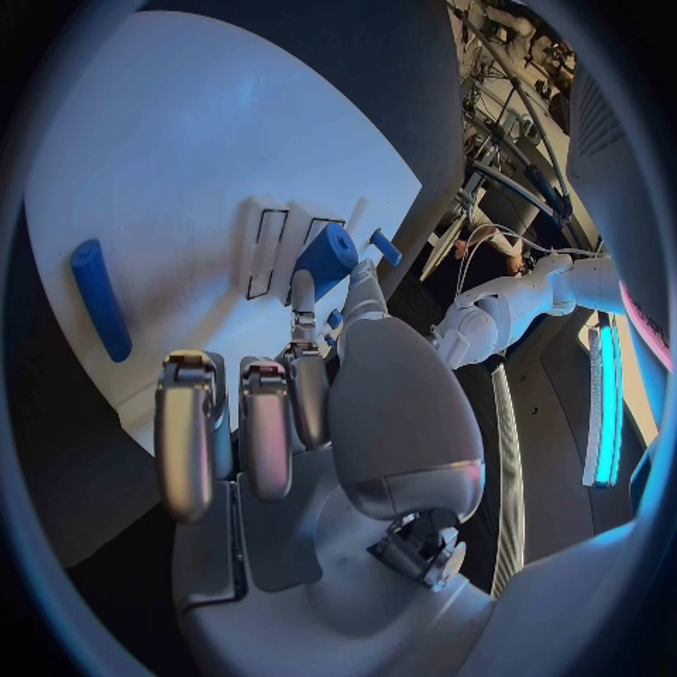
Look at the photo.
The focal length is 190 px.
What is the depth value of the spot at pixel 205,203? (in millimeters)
71 mm
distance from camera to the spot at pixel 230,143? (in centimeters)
6.1 cm
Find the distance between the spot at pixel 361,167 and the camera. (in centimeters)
13.5 cm
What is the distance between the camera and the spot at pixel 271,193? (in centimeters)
9.7 cm
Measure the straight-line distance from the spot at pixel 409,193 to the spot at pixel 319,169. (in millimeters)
194 mm
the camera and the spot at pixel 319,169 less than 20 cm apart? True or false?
true
